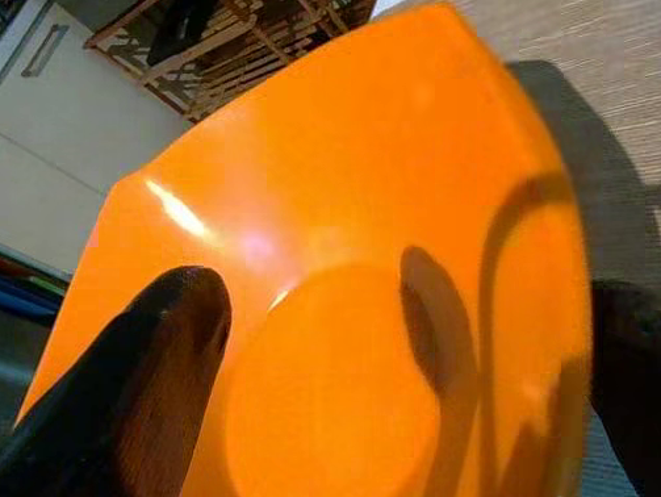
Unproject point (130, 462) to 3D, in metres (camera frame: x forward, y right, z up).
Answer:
(0.062, -0.023, -0.025)

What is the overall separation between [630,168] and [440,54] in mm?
63

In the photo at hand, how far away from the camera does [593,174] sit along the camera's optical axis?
0.15 m

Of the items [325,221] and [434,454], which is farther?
[325,221]

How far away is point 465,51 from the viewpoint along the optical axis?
115 mm

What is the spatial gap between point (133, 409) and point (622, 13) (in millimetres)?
182

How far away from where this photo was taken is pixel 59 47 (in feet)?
4.56

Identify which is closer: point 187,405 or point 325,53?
point 187,405

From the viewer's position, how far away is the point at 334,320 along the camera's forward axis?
178 millimetres

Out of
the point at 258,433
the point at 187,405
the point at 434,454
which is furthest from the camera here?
the point at 258,433

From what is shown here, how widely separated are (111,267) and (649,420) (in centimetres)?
19.4

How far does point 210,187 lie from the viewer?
21.0 centimetres

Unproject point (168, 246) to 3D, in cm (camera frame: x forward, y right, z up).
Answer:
(21.7, -6.4, 0.1)

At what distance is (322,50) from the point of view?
16.0 centimetres

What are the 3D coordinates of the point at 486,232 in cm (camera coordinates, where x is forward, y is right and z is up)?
(11.7, 3.5, 0.4)

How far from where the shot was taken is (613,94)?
0.16m

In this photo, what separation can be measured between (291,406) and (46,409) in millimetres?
119

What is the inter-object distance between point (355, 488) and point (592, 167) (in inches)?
4.40

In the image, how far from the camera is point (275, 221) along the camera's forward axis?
201 mm

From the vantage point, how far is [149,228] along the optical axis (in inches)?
8.63

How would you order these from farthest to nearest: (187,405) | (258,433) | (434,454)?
(258,433), (434,454), (187,405)

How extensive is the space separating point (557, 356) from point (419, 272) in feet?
0.27

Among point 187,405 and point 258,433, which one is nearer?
point 187,405
